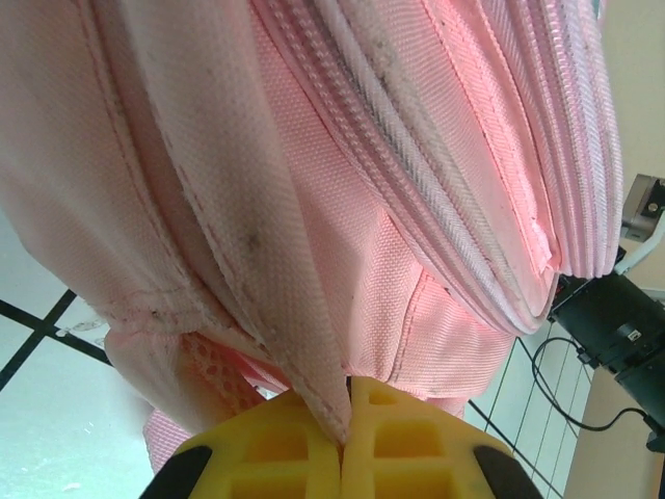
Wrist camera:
which farther pixel [229, 177] or pixel [508, 403] - pixel [508, 403]
nearest to cam (pixel [56, 398]|pixel [281, 173]) - pixel [281, 173]
straight-line distance pixel [56, 398] to pixel [229, 177] - 13.5 cm
more distant: pixel [639, 326] or pixel [456, 449] - pixel [639, 326]
pixel [639, 326] to pixel [281, 173] straight line - 30.2 cm
estimated depth of pixel [306, 296] - 6.6 cm
